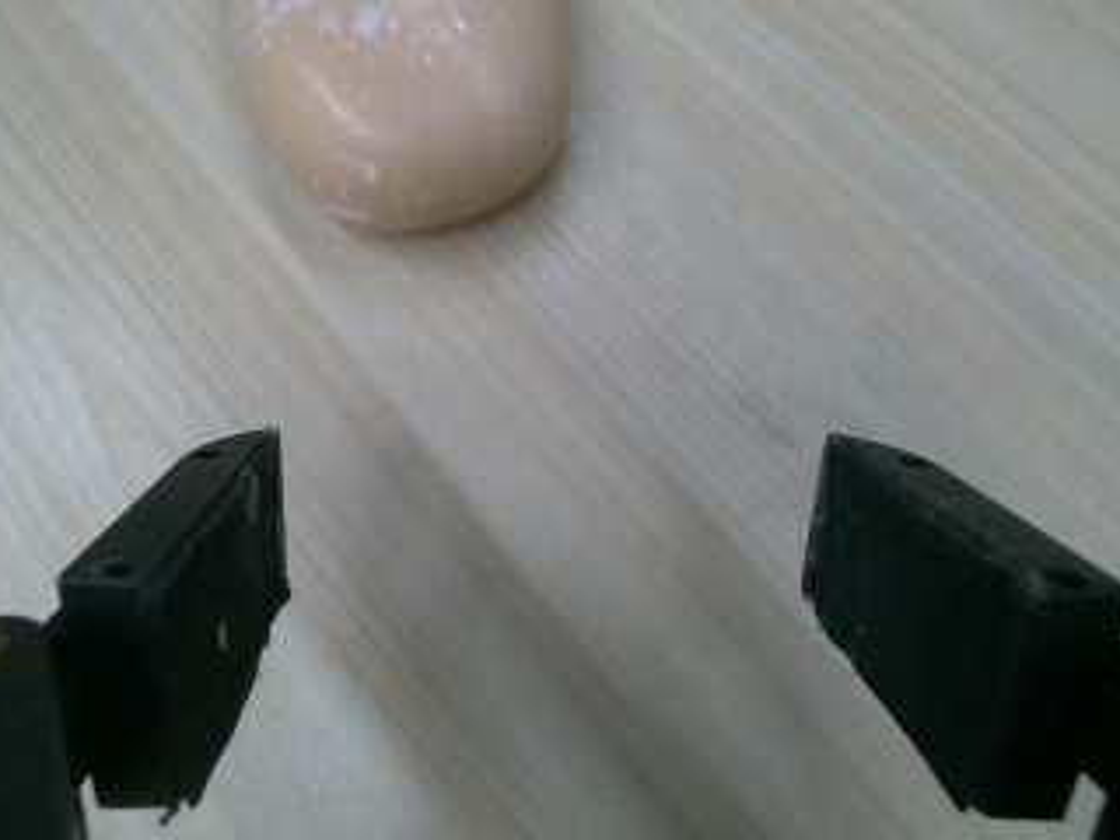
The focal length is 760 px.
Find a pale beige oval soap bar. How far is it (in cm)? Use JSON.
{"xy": [407, 89], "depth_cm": 11.5}
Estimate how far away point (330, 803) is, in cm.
12.1
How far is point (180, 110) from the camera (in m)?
0.15
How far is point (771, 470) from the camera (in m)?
0.12
